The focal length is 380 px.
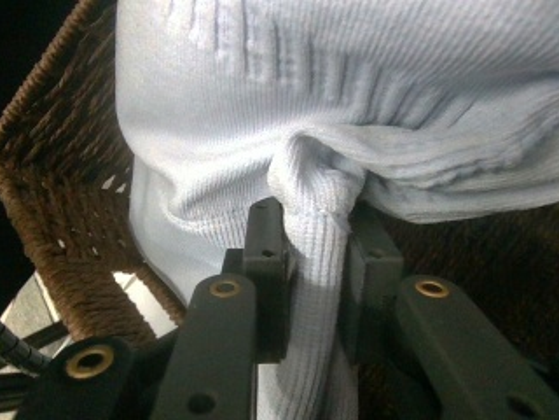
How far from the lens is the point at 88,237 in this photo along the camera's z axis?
0.168m

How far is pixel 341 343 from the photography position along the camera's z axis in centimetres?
8.7

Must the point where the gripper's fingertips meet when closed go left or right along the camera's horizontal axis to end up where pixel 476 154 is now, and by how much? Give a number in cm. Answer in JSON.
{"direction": "right", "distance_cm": 3.6}

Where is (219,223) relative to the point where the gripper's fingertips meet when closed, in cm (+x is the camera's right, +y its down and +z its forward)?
(-2.4, -0.3, 0.0)

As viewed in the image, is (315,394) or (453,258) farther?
(453,258)

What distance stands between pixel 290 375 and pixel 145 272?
0.378 ft

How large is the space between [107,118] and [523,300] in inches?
8.73

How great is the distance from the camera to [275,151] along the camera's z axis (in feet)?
0.298

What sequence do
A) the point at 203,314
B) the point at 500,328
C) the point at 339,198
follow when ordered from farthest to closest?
the point at 500,328, the point at 339,198, the point at 203,314

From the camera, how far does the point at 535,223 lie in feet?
0.540

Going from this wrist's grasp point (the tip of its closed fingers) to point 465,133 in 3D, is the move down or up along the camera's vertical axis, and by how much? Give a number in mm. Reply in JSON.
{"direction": "up", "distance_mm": 23}

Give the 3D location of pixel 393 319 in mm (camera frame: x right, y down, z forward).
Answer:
(23, 22, 77)

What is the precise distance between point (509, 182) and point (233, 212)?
69 millimetres

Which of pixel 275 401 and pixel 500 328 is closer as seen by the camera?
pixel 275 401

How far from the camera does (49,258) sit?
135 mm

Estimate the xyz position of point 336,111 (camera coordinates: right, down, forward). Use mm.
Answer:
(13, -23, 89)

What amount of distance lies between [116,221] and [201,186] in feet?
0.406

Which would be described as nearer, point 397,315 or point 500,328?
point 397,315

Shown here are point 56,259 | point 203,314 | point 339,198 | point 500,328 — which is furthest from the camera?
point 500,328

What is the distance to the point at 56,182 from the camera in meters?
0.196

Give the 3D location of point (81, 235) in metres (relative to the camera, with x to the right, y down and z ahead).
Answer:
(-0.087, 0.011, 0.164)

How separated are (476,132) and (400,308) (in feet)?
0.137

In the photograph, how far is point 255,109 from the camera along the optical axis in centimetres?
9.1

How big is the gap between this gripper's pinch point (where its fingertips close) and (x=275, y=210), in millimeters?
21

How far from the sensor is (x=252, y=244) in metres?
0.082

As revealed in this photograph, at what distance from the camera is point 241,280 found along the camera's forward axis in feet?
0.240

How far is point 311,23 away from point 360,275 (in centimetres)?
5.3
